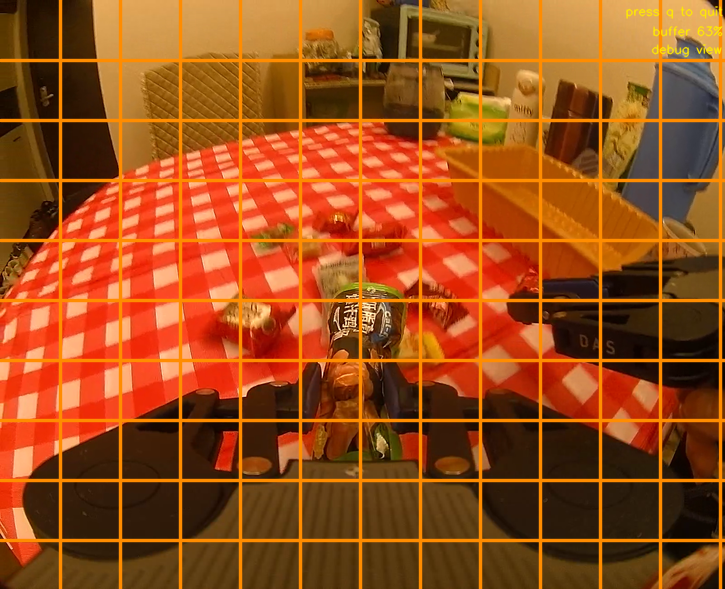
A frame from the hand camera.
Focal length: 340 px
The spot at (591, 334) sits 4.6 inches from the camera.
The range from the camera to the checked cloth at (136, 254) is 13.0 inches.
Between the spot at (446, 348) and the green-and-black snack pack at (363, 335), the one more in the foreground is the green-and-black snack pack at (363, 335).
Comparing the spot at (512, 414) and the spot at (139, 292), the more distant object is the spot at (139, 292).
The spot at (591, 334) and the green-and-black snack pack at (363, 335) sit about 4.2 inches from each other.
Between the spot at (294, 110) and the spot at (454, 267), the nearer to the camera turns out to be the spot at (454, 267).
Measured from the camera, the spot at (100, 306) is 10.5 inches away.
